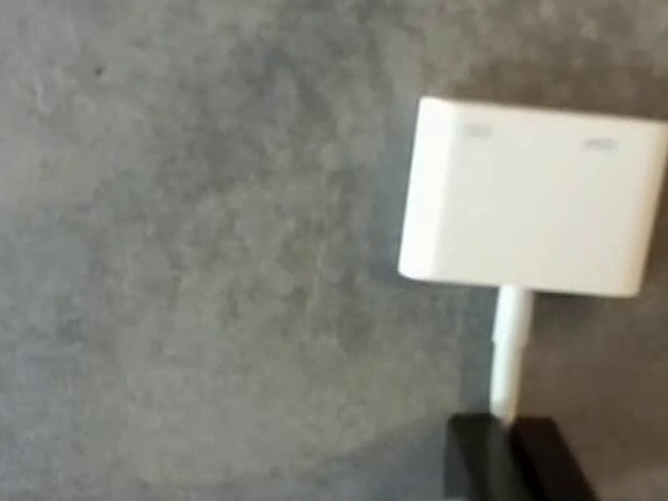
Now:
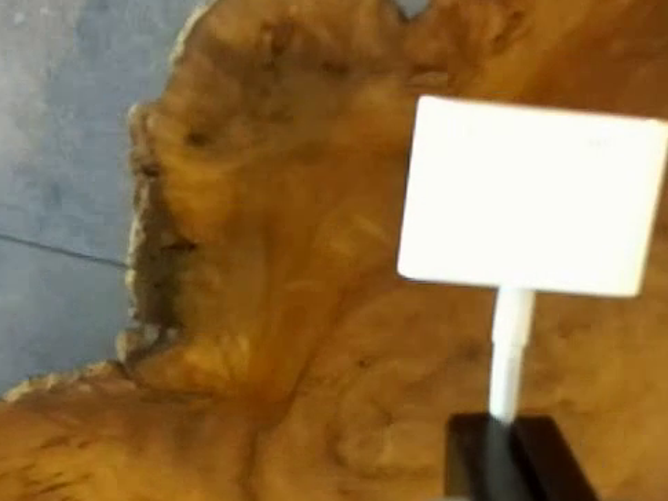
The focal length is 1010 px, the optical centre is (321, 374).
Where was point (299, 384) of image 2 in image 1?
out of view
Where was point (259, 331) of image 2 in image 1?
out of view
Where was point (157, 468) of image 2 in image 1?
out of view
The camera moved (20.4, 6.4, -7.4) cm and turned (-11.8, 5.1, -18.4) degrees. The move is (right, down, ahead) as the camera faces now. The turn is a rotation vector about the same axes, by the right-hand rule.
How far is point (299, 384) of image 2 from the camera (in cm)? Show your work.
Same point in image 1: out of view, so can't triangulate
Depth ≈ 28.8 cm
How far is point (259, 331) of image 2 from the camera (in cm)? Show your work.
Same point in image 1: out of view, so can't triangulate
Depth ≈ 25.9 cm
